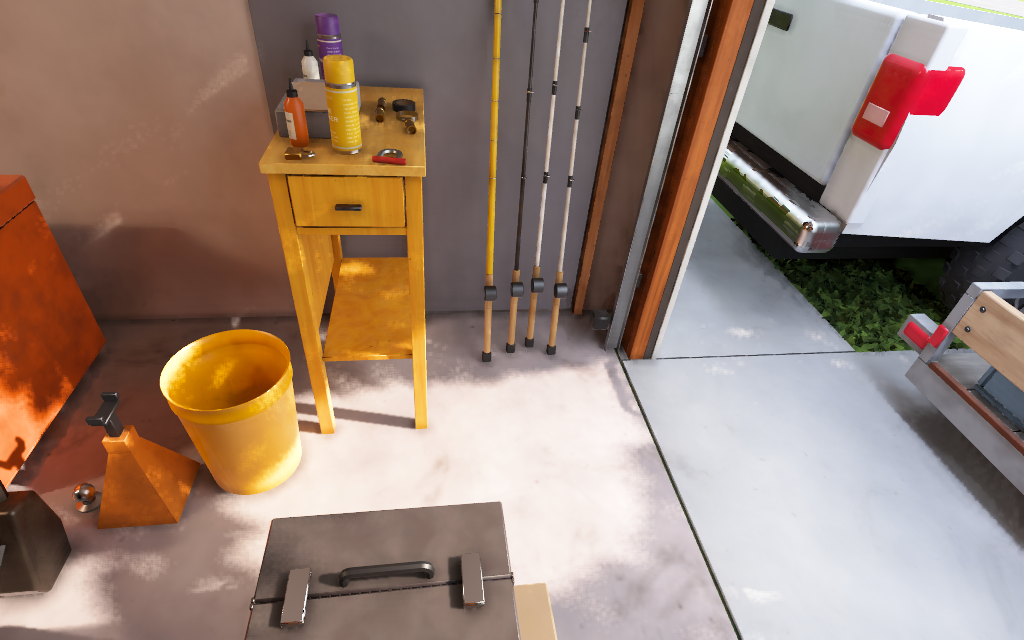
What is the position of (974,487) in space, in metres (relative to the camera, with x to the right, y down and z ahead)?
(1.539, 0.557, 1.794)

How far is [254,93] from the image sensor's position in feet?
5.48

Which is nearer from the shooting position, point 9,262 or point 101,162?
point 9,262

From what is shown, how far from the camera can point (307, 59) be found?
1476mm

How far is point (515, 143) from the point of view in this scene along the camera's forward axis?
6.135 ft

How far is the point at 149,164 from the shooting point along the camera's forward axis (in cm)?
175.8

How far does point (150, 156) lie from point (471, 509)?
1.70 m

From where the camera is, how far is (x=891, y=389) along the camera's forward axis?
2.15 metres

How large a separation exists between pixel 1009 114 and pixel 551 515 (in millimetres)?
1921

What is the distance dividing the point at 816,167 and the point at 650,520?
145.0 cm

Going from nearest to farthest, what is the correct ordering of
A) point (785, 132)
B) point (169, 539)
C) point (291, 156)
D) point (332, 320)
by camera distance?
point (291, 156) < point (169, 539) < point (332, 320) < point (785, 132)

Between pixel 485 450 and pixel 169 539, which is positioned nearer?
pixel 169 539

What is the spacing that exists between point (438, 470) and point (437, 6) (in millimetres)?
1391

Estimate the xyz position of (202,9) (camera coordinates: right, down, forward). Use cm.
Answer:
(-87.1, -87.4, 151.8)

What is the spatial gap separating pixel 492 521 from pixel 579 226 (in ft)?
5.12

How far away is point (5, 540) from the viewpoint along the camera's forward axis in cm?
121.0

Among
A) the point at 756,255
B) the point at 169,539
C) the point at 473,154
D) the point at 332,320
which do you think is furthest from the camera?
the point at 756,255

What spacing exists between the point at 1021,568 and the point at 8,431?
9.497 feet

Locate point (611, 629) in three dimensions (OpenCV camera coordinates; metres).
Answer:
(0.249, 0.775, 1.350)

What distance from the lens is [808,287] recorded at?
8.845ft

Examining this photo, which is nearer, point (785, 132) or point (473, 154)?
point (473, 154)

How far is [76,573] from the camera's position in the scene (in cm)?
135.2

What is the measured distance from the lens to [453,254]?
2113mm
